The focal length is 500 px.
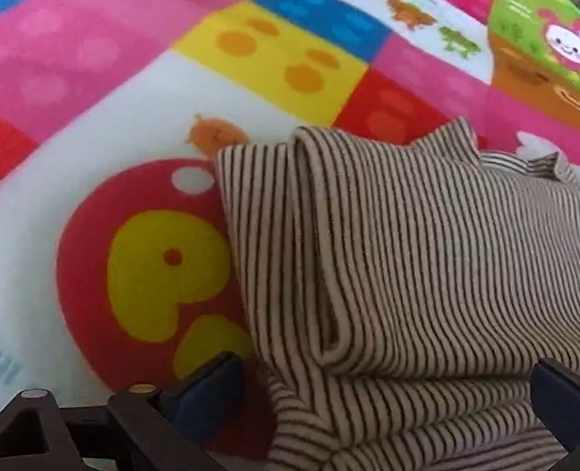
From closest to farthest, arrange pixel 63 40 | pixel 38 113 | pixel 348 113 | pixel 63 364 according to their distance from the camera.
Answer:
pixel 63 364 < pixel 38 113 < pixel 63 40 < pixel 348 113

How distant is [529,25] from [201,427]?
2.144ft

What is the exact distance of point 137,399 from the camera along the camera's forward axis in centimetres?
9.4

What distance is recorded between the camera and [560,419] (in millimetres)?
107

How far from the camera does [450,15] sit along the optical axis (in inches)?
19.21

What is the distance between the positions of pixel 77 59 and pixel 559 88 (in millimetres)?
431

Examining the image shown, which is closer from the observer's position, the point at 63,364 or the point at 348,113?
the point at 63,364

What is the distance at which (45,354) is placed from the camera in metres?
0.129

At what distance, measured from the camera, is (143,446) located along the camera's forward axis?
0.078 m

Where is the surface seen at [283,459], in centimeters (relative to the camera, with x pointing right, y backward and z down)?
(-0.3, -12.4, 5.9)

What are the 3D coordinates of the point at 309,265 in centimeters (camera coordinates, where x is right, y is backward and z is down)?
(0.6, -15.6, 0.9)

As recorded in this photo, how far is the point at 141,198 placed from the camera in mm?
178

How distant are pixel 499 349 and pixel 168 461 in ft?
0.367

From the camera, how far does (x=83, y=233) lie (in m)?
0.160

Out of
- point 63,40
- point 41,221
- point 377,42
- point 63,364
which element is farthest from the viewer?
point 377,42

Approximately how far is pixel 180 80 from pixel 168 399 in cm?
16.8

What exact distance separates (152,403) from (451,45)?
16.15 inches

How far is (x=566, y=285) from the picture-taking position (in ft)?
0.552

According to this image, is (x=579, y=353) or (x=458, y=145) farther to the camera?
(x=458, y=145)

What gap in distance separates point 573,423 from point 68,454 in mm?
109

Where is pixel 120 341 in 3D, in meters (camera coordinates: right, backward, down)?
(-0.051, -0.141, 0.031)

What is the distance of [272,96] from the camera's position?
248mm
